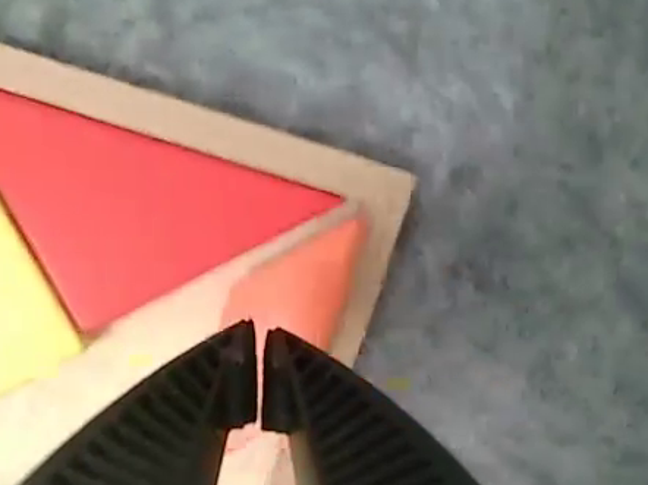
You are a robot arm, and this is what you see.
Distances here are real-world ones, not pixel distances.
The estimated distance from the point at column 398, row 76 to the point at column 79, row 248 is 8.6 cm.
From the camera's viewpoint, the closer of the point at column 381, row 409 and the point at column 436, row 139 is the point at column 381, row 409.
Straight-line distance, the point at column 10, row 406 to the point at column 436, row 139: 12.5 cm.
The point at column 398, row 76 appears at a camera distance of 16.1 cm.
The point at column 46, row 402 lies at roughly 16.5 cm from the camera.
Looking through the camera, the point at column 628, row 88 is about 16.5 cm away.
